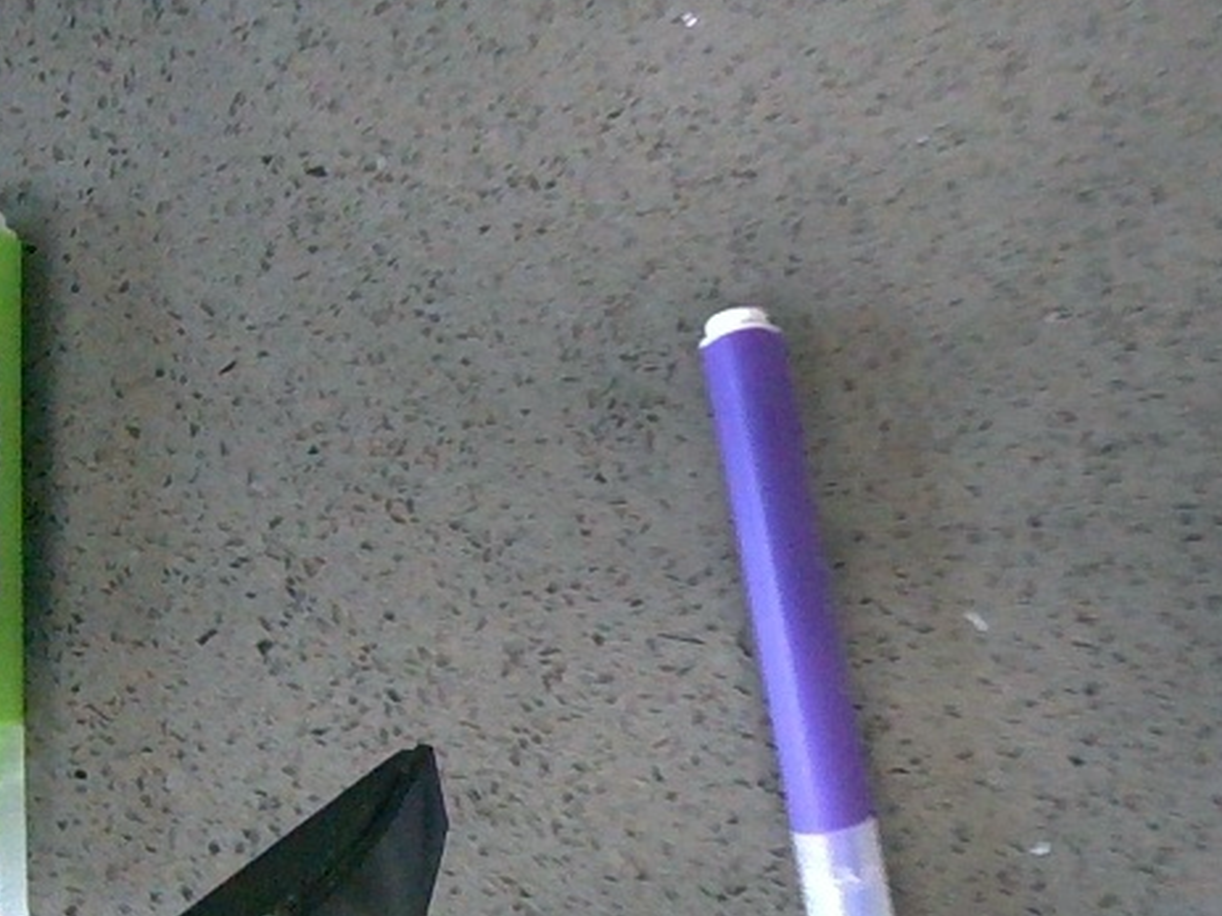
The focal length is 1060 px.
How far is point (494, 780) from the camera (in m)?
0.191
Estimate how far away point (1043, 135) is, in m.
0.210
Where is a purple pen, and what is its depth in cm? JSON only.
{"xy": [798, 642], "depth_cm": 18.6}
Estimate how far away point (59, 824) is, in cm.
18.8
